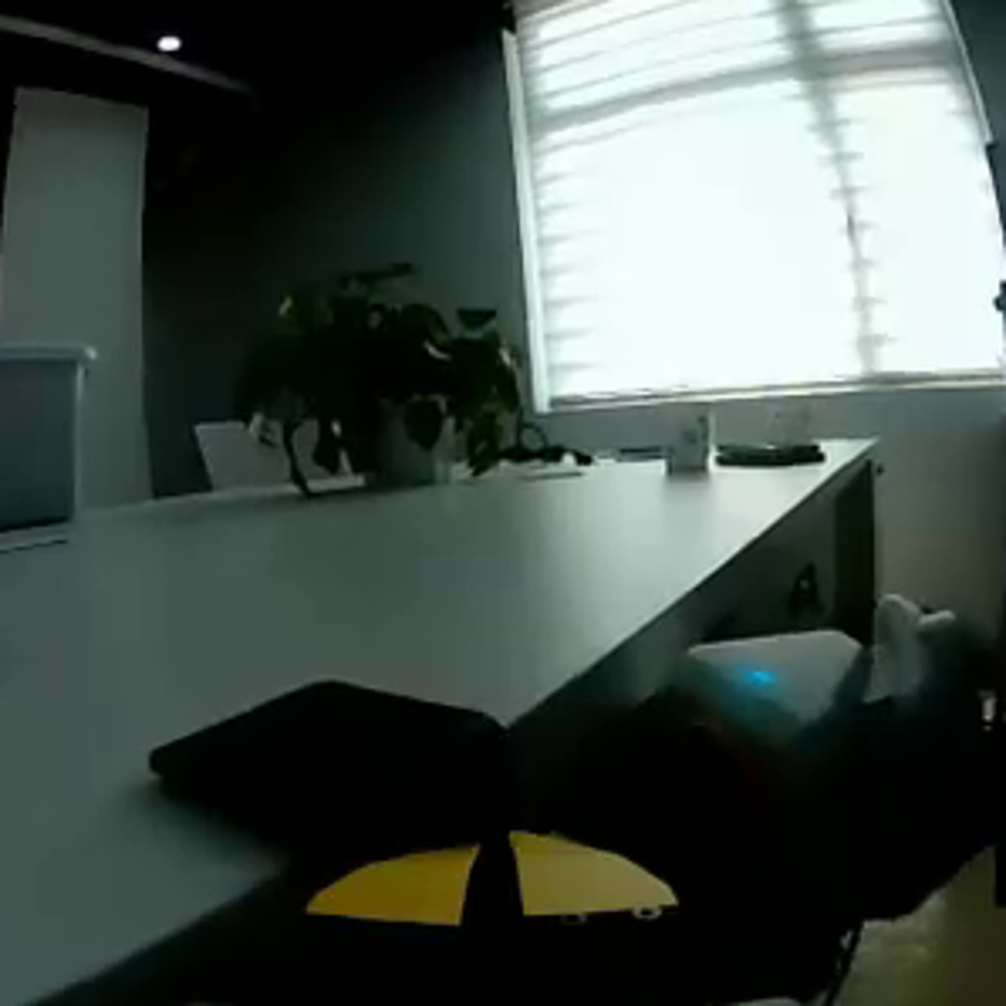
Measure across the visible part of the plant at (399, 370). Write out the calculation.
Real size ~ 40.0 cm
Opposite edges: (238, 386), (514, 360)
Apparent size = sqrt((514 - 238)**2 + (386 - 360)**2) = 277 px
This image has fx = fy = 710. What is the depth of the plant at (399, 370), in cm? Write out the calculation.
Distance = focal length * real size / apparent size = 710 * 40.0 / 277 = 102.5 cm
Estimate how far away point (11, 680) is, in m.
0.18
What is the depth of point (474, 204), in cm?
270.8
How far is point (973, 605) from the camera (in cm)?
181.4
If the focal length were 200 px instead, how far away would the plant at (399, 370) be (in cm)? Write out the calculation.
Distance = focal length * real size / apparent size = 200 * 40.0 / 277 = 28.9 cm
